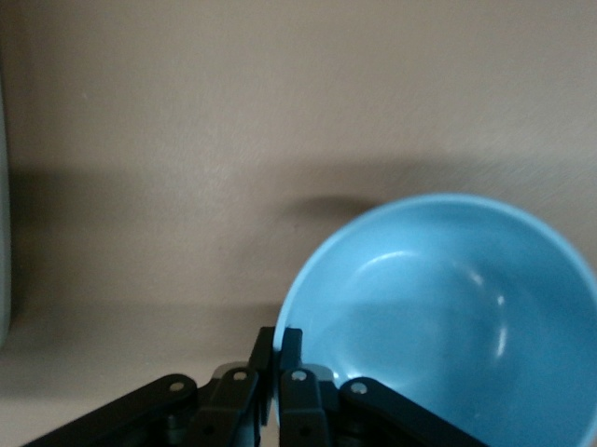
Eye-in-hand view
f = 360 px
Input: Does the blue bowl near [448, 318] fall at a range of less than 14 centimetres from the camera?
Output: no
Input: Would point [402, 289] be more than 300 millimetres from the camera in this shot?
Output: no
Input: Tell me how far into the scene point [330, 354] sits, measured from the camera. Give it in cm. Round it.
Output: It's roughly 18 centimetres from the lens.
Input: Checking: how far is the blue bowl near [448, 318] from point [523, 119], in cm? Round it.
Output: About 10 centimetres.
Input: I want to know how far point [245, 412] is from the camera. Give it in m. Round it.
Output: The depth is 0.10 metres.
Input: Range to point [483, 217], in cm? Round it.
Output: That's 15 centimetres.
